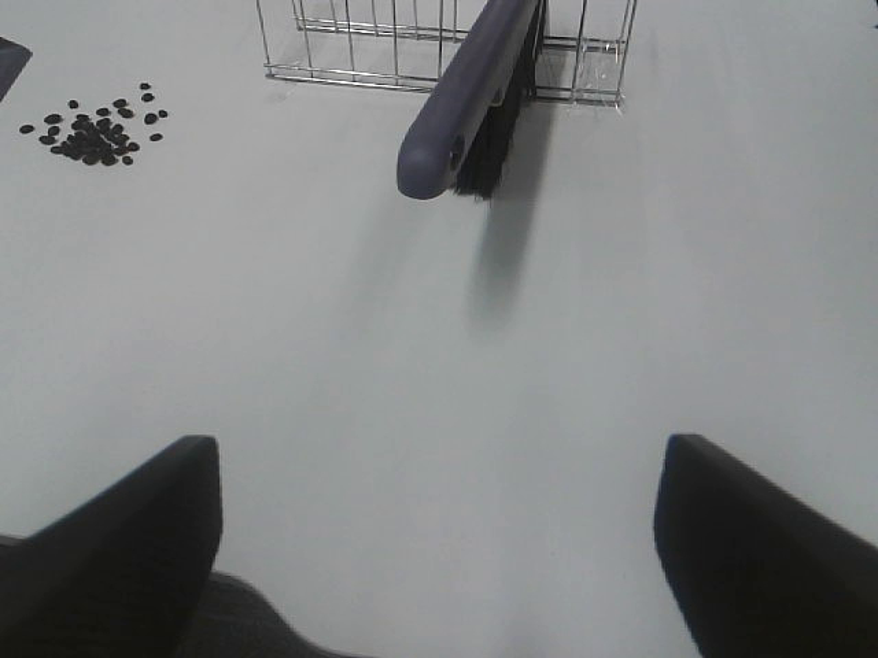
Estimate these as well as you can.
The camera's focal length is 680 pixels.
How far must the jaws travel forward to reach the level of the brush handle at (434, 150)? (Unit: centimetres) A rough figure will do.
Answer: 23
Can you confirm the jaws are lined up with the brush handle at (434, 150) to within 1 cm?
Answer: no
